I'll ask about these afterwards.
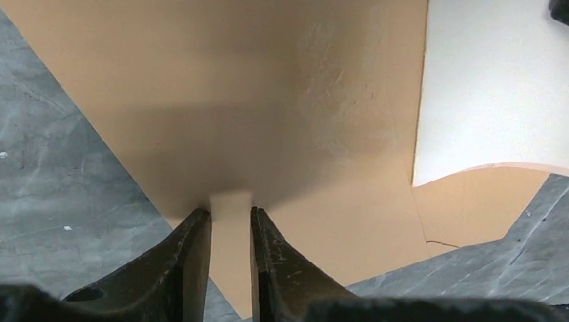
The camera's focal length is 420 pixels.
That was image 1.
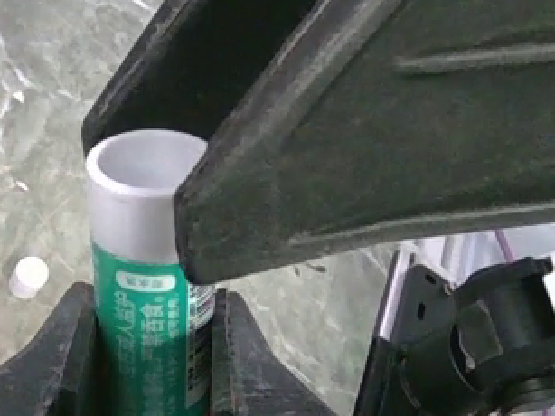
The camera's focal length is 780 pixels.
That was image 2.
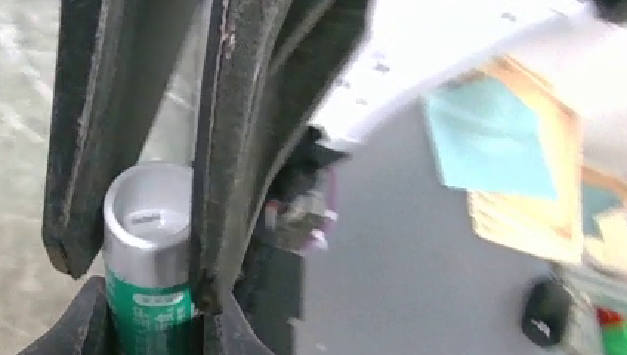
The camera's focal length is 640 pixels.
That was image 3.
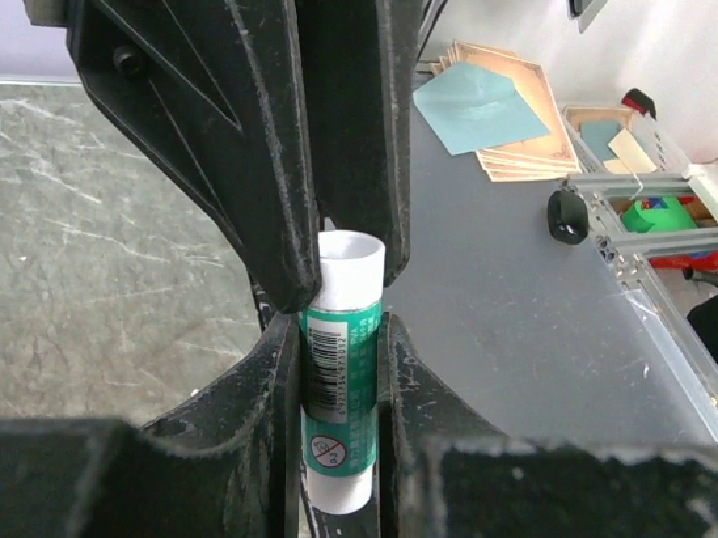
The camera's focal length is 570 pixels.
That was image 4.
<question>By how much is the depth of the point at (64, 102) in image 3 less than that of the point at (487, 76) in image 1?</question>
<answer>4.1 centimeters.</answer>
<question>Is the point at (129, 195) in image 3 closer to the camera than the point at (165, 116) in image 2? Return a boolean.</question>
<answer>True</answer>
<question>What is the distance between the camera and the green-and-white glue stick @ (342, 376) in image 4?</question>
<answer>13.0 centimeters.</answer>
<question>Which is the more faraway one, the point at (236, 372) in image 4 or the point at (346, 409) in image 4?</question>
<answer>The point at (346, 409) in image 4.</answer>
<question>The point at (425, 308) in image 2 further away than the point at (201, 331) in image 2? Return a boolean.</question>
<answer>True</answer>
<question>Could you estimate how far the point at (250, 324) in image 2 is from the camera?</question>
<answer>12.1 centimeters.</answer>
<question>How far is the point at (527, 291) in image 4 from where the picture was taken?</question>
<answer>72.3 centimeters.</answer>
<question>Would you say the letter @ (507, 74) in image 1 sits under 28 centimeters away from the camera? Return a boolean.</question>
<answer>True</answer>
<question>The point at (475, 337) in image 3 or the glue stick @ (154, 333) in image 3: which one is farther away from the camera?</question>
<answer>The point at (475, 337) in image 3.</answer>
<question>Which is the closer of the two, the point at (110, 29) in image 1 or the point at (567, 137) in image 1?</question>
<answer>The point at (110, 29) in image 1.</answer>
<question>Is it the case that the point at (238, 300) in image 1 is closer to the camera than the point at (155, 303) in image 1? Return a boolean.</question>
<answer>False</answer>
